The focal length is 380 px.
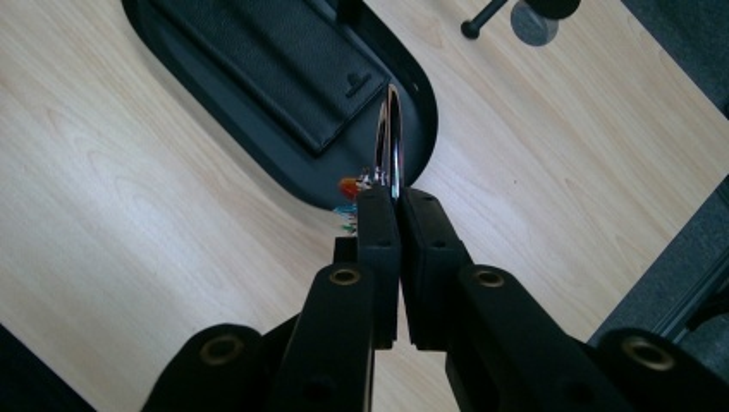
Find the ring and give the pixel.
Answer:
(392, 143)

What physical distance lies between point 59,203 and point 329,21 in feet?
0.890

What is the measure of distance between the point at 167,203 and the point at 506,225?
11.75 inches

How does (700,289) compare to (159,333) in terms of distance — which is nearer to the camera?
(159,333)

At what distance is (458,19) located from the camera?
0.350 m

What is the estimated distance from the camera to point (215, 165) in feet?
1.036

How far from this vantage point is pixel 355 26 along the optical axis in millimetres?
332

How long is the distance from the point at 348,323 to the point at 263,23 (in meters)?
0.330

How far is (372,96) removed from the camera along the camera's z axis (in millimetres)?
331

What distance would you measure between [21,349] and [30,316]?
26 millimetres

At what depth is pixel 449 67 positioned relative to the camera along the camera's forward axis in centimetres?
34.6

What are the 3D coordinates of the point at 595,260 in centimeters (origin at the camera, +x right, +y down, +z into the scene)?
(22.3, 5.2, 35.7)

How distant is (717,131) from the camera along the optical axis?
380mm

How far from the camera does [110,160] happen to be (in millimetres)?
305

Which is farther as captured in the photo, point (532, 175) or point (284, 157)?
point (532, 175)

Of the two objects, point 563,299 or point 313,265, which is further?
point 563,299

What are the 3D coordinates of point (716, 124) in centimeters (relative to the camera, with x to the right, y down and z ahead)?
(36.0, -8.3, 38.0)

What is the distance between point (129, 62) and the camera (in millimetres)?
310
